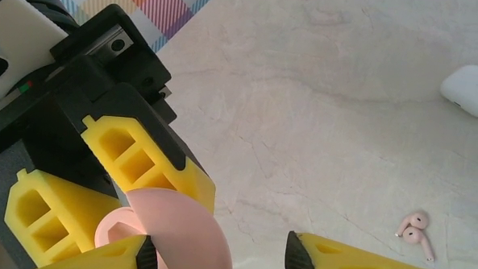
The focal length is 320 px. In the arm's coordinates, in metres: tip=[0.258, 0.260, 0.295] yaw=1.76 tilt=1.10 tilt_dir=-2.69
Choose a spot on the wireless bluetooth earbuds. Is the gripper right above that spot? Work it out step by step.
Wireless bluetooth earbuds: pixel (415, 233)
Spot straight below the gripper: (221, 250)
Gap right in the image ~ 0.067 m
Gap up in the image ~ 0.059 m
Image right, in the arm's axes = (cos(yaw), sin(yaw)) = (cos(1.76), sin(1.76)) = (-0.188, 0.982)
Image up, in the arm's axes = (-sin(yaw), cos(yaw)) = (-0.982, -0.188)
Move = gap right * image right + gap up * image up = 0.067 * (-0.188, 0.982) + 0.059 * (-0.982, -0.188) = (-0.071, 0.055) m
Goal = tip + move = (0.258, 0.260) + (-0.071, 0.055) = (0.187, 0.315) m
Length of the move = sqrt((-0.071)**2 + 0.055**2) = 0.090 m
Lined up (within 0.02 m)? 0.090 >= 0.02, so no
